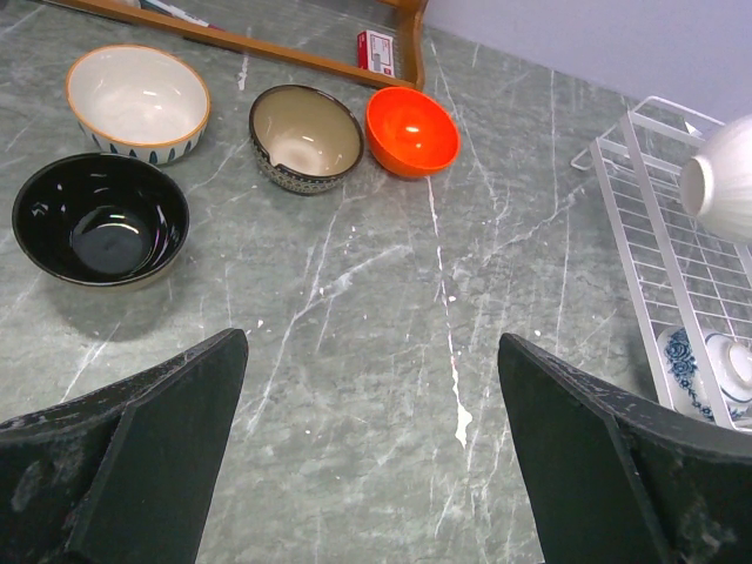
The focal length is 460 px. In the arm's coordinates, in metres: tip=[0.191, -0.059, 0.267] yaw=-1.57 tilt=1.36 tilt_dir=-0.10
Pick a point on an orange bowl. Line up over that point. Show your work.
Orange bowl: pixel (411, 132)
Going straight down, the gripper lands at: (249, 444)
Offset right in the picture ≈ 0.137 m
Offset up in the picture ≈ 0.355 m
Picture right, in the arm's axes = (cos(yaw), sin(yaw)) = (cos(-1.57), sin(-1.57)) = (0.001, -1.000)
Picture up, in the arm's axes = (-sin(yaw), cos(yaw)) = (1.000, 0.001)
Move = offset right · picture right + offset up · picture up = 0.137 · (0.001, -1.000) + 0.355 · (1.000, 0.001) = (0.355, -0.137) m
Target = tip + move = (0.191, -0.059) + (0.355, -0.137) = (0.546, -0.196) m
Distance to move = √(0.355² + (-0.137)²) = 0.381 m
Lined up before the move (within 0.02 m)? 0.381 ≥ 0.02, so no
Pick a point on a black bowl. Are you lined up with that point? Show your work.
Black bowl: pixel (100, 220)
Going straight down, the gripper lands at: (249, 444)
Offset right in the picture ≈ -0.143 m
Offset up in the picture ≈ 0.161 m
Picture right, in the arm's axes = (cos(yaw), sin(yaw)) = (cos(-1.57), sin(-1.57)) = (0.001, -1.000)
Picture up, in the arm's axes = (-sin(yaw), cos(yaw)) = (1.000, 0.001)
Move = offset right · picture right + offset up · picture up = -0.143 · (0.001, -1.000) + 0.161 · (1.000, 0.001) = (0.161, 0.143) m
Target = tip + move = (0.191, -0.059) + (0.161, 0.143) = (0.352, 0.084) m
Distance to move = √(0.161² + 0.143²) = 0.215 m
Lined up (within 0.02 m)? 0.215 ≥ 0.02, so no
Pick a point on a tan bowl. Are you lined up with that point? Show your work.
Tan bowl: pixel (307, 138)
Going straight down, the gripper lands at: (249, 444)
Offset right in the picture ≈ 0.016 m
Offset up in the picture ≈ 0.306 m
Picture right, in the arm's axes = (cos(yaw), sin(yaw)) = (cos(-1.57), sin(-1.57)) = (0.001, -1.000)
Picture up, in the arm's axes = (-sin(yaw), cos(yaw)) = (1.000, 0.001)
Move = offset right · picture right + offset up · picture up = 0.016 · (0.001, -1.000) + 0.306 · (1.000, 0.001) = (0.306, -0.016) m
Target = tip + move = (0.191, -0.059) + (0.306, -0.016) = (0.497, -0.075) m
Distance to move = √(0.306² + (-0.016)²) = 0.306 m
Lined up (within 0.02 m)? 0.306 ≥ 0.02, so no
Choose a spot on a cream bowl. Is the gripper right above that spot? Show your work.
Cream bowl: pixel (139, 102)
Going straight down, the gripper lands at: (249, 444)
Offset right in the picture ≈ -0.144 m
Offset up in the picture ≈ 0.295 m
Picture right, in the arm's axes = (cos(yaw), sin(yaw)) = (cos(-1.57), sin(-1.57)) = (0.001, -1.000)
Picture up, in the arm's axes = (-sin(yaw), cos(yaw)) = (1.000, 0.001)
Move = offset right · picture right + offset up · picture up = -0.144 · (0.001, -1.000) + 0.295 · (1.000, 0.001) = (0.295, 0.144) m
Target = tip + move = (0.191, -0.059) + (0.295, 0.144) = (0.486, 0.085) m
Distance to move = √(0.295² + 0.144²) = 0.328 m
Lined up (within 0.02 m)? 0.328 ≥ 0.02, so no
